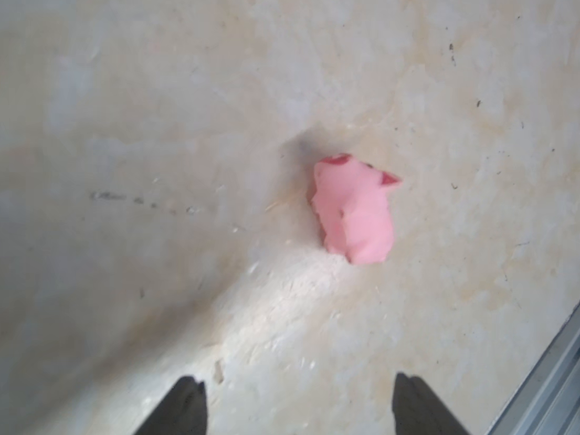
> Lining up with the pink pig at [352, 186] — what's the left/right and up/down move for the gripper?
right: 0.025 m, up: 0.026 m
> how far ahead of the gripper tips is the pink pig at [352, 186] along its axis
0.057 m
